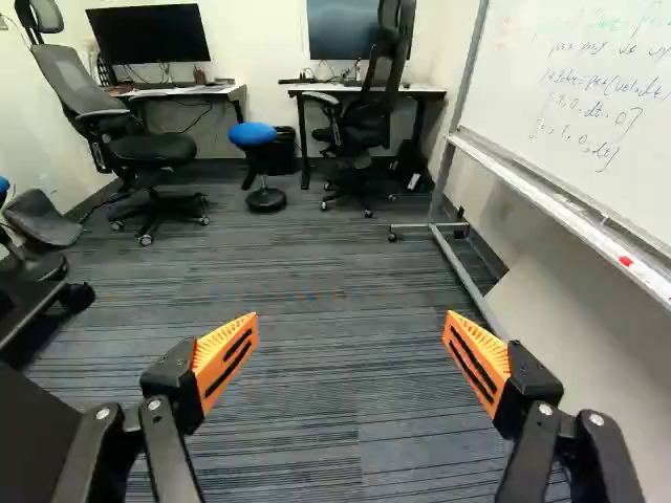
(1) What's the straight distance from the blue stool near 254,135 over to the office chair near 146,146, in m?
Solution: 0.64 m
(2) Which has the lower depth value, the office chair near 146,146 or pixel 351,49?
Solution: the office chair near 146,146
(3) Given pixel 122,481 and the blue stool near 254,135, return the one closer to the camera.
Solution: pixel 122,481
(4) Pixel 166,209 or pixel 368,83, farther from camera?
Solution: pixel 166,209
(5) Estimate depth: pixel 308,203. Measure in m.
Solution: 2.12 m
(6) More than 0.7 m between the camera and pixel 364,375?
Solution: yes
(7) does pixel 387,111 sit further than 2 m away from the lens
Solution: no
